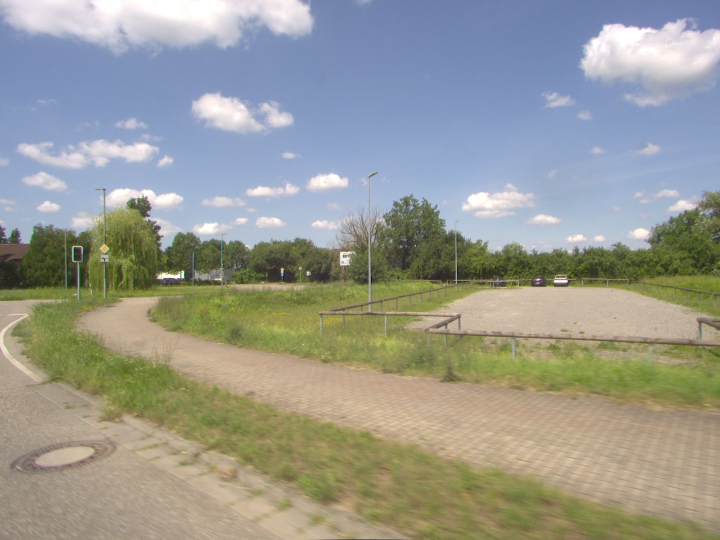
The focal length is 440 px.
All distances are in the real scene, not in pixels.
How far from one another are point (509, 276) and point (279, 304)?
1823 inches

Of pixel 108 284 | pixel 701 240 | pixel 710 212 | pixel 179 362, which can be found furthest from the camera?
pixel 710 212

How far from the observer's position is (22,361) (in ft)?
27.6

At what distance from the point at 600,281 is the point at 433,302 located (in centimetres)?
3937

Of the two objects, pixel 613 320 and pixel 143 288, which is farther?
pixel 143 288

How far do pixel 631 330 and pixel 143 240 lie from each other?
48475 mm

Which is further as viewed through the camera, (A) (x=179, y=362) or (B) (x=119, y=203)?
(B) (x=119, y=203)

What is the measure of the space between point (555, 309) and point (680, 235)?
5044cm

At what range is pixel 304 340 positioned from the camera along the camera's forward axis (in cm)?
1044

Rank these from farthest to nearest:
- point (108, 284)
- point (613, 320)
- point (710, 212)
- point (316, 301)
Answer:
point (710, 212), point (108, 284), point (316, 301), point (613, 320)

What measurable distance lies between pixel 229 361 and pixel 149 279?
155 ft

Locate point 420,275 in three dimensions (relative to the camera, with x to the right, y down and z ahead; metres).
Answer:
(9.84, 0.84, 71.80)

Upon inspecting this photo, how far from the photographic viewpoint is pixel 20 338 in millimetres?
11453

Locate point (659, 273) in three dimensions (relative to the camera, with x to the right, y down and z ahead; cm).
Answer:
(4051, 42, 5958)

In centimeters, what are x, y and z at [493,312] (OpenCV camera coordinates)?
(815, 247, 2690)

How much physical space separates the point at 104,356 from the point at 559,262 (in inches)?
2648

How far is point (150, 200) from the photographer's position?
3162 inches

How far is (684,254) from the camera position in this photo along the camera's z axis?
59655 mm

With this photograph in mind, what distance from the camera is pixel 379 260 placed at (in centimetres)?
5063

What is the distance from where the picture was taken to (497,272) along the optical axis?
68.5 metres

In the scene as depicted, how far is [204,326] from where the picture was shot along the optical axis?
1339 cm

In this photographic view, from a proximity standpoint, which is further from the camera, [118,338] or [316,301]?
[316,301]

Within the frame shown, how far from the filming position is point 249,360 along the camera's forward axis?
862cm
